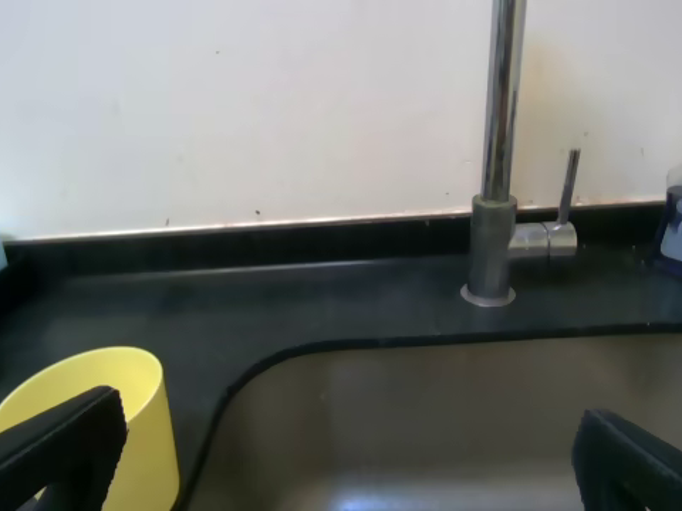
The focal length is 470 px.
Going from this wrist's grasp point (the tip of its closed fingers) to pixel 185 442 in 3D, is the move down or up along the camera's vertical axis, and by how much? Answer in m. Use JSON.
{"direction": "down", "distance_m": 0.091}

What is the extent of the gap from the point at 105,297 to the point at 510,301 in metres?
0.408

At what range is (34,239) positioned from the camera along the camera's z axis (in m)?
0.516

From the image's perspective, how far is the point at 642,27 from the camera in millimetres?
429

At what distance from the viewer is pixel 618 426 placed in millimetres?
83

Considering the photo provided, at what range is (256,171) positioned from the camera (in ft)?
1.596

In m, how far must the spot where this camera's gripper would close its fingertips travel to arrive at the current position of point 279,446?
0.270

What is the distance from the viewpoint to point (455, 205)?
0.498 meters

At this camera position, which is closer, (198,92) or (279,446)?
(279,446)

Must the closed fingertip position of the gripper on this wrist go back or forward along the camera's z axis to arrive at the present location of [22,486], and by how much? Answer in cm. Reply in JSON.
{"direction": "back", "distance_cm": 3.1}

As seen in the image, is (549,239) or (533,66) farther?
(533,66)

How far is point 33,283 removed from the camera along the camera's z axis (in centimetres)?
51.6

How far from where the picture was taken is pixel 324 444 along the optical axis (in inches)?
13.79

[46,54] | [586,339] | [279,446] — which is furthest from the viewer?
[46,54]

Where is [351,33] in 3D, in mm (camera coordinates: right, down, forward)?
(10, -206, 432)

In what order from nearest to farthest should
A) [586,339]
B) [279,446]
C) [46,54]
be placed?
[279,446], [586,339], [46,54]

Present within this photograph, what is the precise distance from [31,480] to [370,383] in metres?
0.315

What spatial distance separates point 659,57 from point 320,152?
340 mm

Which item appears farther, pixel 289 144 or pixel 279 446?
pixel 289 144

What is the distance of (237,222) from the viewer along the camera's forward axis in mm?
510

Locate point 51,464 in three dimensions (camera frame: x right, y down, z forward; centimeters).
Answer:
(-4.6, 3.4, 7.4)

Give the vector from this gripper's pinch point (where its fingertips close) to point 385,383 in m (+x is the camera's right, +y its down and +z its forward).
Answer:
(0.034, 0.071, 0.271)

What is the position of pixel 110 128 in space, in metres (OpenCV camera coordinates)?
(-0.231, -0.128, 0.470)

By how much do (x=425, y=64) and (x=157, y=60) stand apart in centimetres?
25.5

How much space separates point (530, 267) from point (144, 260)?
0.410 meters

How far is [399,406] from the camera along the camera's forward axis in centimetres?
36.7

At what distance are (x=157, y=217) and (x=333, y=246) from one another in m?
0.194
